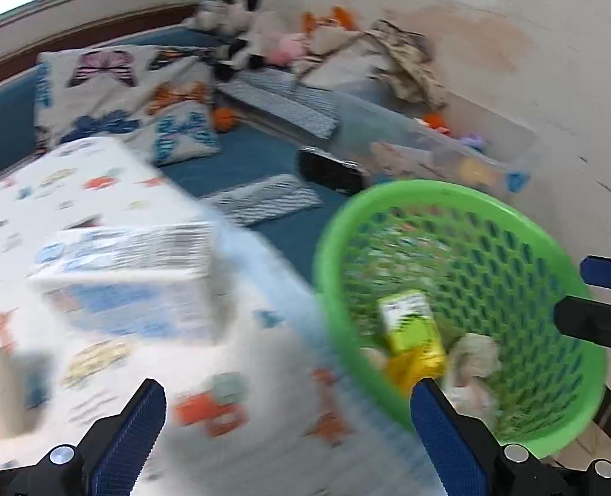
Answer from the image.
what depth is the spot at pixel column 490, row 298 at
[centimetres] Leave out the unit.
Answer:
37.3
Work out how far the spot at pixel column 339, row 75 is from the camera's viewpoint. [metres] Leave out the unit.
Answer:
0.875
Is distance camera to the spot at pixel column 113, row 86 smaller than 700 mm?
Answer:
no
